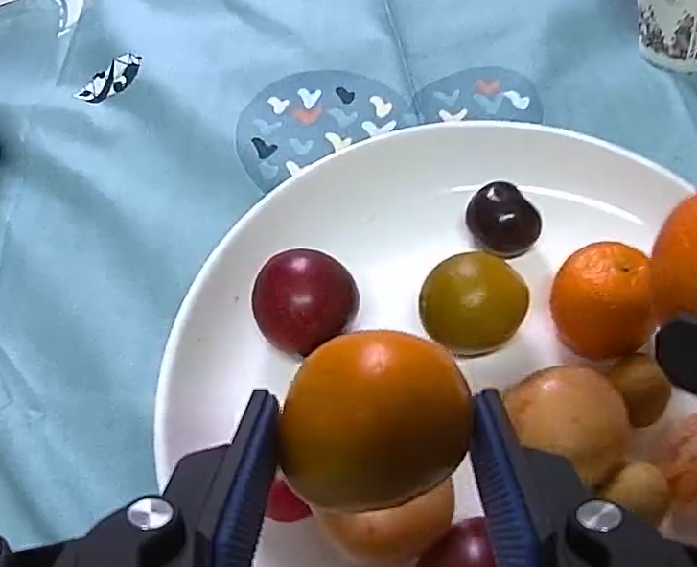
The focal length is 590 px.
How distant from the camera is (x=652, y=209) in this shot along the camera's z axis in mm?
242

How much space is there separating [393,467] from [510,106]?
0.255 meters

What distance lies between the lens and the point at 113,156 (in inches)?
11.92

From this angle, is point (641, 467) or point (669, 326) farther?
point (641, 467)

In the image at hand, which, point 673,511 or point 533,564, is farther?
point 673,511

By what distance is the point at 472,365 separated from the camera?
0.748ft

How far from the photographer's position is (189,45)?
35.2cm

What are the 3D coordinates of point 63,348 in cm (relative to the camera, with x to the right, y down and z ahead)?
(-12.9, 3.1, 24.4)

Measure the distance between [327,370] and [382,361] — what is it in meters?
0.010

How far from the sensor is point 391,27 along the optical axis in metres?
0.347

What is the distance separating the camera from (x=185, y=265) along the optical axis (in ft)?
0.866

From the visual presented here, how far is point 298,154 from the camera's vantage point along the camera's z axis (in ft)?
0.982

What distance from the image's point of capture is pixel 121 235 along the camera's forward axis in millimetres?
275

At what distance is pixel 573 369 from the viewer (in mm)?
192

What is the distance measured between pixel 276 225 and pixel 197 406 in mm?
81

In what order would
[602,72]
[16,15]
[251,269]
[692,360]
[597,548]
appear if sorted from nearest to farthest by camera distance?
[597,548] < [692,360] < [251,269] < [602,72] < [16,15]

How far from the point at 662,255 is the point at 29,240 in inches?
11.35

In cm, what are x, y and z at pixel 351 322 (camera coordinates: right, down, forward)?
(0.1, 1.5, 22.2)

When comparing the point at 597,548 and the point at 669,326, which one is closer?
the point at 597,548

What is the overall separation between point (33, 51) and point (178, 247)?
246mm

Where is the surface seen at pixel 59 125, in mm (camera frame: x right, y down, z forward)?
(-176, -93, 318)

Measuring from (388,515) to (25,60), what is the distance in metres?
0.399

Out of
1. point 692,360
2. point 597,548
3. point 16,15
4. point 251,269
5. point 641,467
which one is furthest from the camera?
point 16,15
